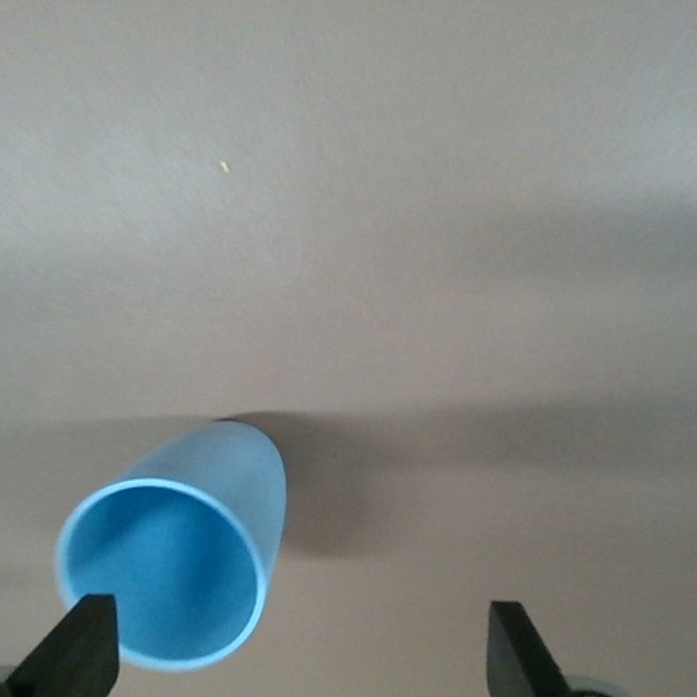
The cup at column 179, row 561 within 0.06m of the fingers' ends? no
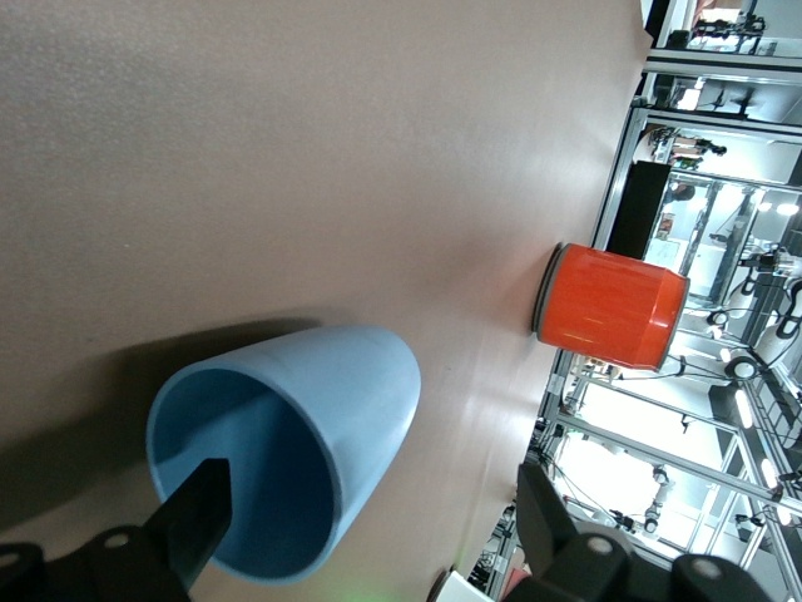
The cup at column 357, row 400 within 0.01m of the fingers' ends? no
